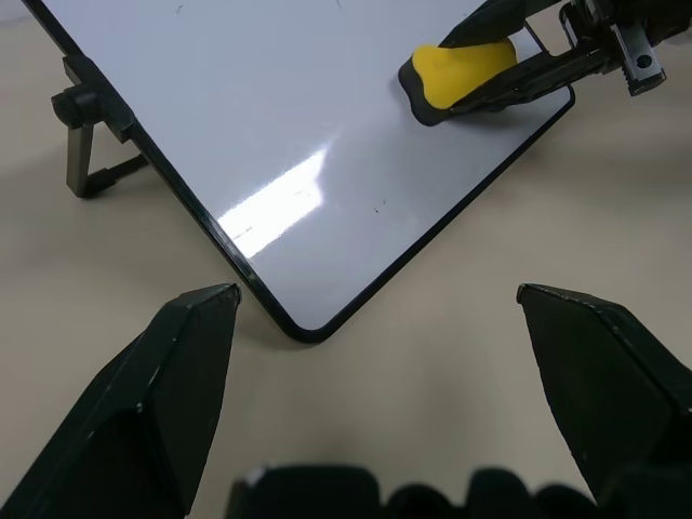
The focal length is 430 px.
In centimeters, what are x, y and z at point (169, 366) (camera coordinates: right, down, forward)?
(-2.7, 1.6, 6.5)

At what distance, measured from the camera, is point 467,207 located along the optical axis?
23.2 cm

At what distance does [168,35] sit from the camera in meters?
0.174

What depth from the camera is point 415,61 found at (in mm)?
219

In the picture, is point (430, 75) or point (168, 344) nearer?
point (168, 344)

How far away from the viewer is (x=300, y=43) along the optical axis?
0.203 meters

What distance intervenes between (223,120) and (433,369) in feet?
0.428

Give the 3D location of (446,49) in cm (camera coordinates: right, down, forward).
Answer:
(5.3, -11.3, 22.5)

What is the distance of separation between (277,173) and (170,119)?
4.6cm

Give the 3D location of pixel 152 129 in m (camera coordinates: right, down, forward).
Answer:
(-0.073, -0.051, 0.161)

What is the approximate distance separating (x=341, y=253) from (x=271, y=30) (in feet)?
0.363

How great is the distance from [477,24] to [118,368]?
238mm

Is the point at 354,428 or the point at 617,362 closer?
the point at 617,362

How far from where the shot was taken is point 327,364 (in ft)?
0.550

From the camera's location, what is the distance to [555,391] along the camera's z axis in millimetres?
87

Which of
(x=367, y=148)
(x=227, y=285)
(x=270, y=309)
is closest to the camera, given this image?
(x=227, y=285)

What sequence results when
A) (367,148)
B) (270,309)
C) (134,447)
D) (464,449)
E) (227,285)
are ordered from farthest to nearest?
(367,148), (270,309), (464,449), (227,285), (134,447)

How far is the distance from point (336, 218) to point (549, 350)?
0.369 ft

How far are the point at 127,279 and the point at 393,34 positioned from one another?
0.189 m

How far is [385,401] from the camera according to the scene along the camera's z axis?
15.6 cm

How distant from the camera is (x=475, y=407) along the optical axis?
0.150 metres

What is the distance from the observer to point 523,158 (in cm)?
26.3
